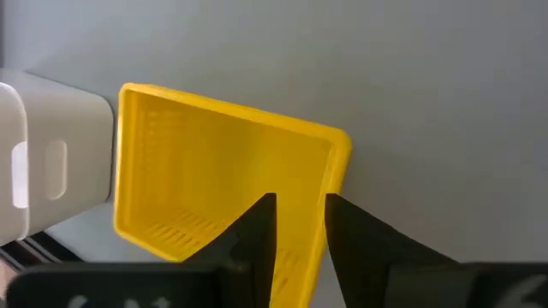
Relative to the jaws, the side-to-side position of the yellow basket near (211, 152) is 3 inches to the left.
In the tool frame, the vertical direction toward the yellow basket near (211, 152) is down.
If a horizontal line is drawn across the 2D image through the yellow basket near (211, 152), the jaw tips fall below it.
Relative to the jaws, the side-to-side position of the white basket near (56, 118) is 8 inches to the left.
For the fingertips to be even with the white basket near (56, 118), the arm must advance 6 inches.
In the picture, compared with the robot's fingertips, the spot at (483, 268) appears lower.
